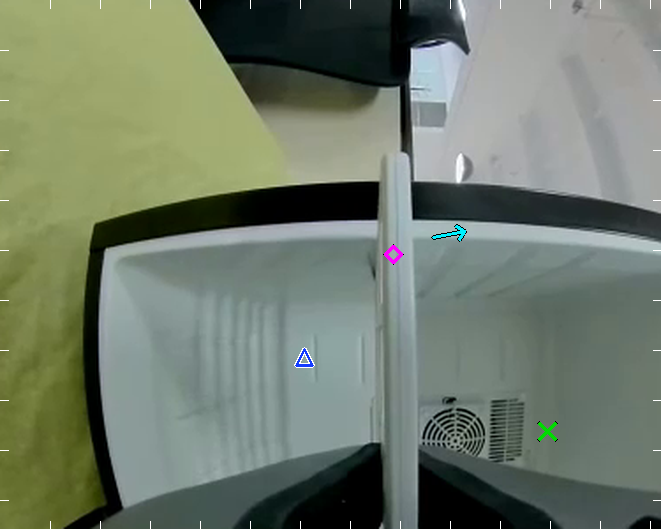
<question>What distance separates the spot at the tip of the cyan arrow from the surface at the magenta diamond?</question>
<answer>4 centimetres.</answer>
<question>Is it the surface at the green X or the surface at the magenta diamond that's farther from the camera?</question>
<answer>The surface at the green X.</answer>
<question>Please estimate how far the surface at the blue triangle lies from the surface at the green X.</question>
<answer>31 centimetres.</answer>
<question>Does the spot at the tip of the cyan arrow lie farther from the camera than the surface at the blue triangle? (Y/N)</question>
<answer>N.</answer>
